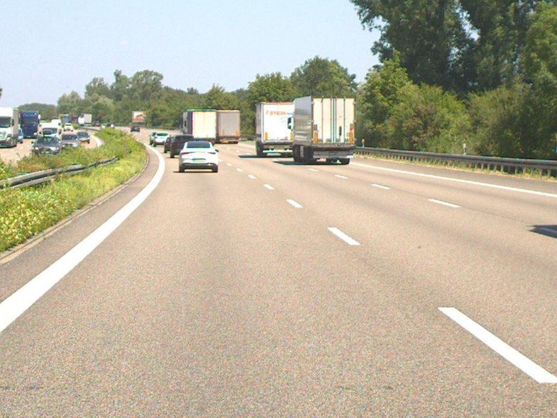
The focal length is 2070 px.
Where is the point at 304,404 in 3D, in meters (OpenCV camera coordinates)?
(0.15, 1.14, 12.20)

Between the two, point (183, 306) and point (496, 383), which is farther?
point (183, 306)

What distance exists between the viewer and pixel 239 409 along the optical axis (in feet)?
39.2

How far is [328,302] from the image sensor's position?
19650 millimetres

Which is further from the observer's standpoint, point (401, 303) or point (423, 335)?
point (401, 303)

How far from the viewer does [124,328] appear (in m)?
17.1

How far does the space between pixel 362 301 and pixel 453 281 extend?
286 centimetres

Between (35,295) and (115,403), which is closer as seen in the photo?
(115,403)

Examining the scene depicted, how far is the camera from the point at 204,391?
12731mm

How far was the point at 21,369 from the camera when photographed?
14.0m

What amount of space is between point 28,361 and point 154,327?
2816 millimetres

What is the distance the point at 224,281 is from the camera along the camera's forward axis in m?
22.6

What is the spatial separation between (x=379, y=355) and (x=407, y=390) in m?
2.20

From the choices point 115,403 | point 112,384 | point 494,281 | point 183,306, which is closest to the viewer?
point 115,403

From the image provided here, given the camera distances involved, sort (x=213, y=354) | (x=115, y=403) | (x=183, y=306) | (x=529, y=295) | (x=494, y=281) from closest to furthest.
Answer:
(x=115, y=403) < (x=213, y=354) < (x=183, y=306) < (x=529, y=295) < (x=494, y=281)

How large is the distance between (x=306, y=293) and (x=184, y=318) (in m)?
3.38

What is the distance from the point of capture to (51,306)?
19.3m

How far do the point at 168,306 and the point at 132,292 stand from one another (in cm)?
197

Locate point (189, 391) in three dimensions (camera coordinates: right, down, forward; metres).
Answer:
(-0.54, 1.11, 12.68)

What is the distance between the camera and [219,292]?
21.2 m

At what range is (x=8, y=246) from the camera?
1077 inches

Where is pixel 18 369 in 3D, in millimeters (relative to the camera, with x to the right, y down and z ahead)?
(-1747, 1068, 13935)

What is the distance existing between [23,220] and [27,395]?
18342 mm
